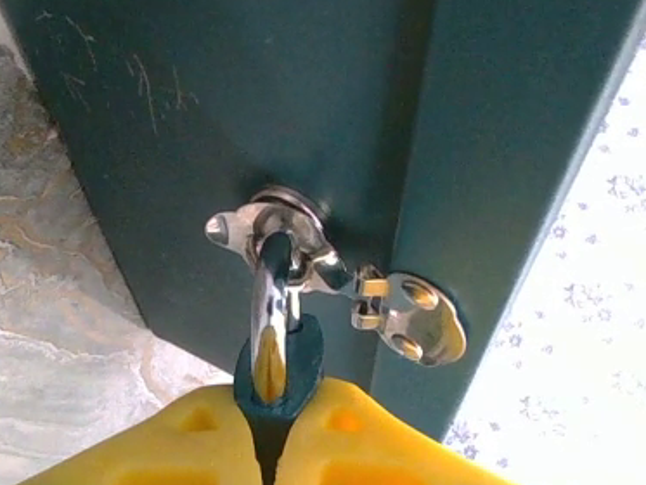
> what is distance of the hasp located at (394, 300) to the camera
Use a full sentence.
The distance from the camera to the hasp located at (394, 300) is 0.096 meters.
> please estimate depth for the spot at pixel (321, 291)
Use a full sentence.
The camera depth at the spot at pixel (321, 291) is 0.099 meters.
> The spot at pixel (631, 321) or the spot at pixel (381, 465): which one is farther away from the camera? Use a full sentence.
Checking the spot at pixel (631, 321) against the spot at pixel (381, 465), the farther from the camera turns out to be the spot at pixel (631, 321).
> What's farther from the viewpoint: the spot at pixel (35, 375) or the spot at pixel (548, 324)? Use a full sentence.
Comparing how far the spot at pixel (35, 375) and the spot at pixel (548, 324) are from the camera, the farther is the spot at pixel (548, 324).
